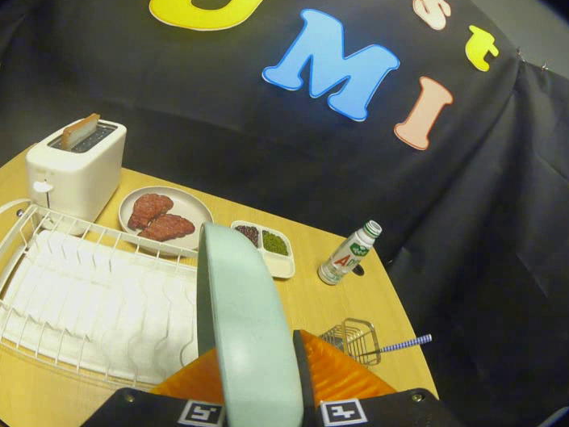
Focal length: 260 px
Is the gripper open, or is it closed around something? The gripper is closed around a pale green object.
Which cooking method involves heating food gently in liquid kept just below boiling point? Simmering
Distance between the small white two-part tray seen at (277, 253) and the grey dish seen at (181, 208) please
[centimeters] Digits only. 26.7
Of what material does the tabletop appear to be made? The tabletop appears to be made of pale wood.
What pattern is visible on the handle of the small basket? Blue and white stripes
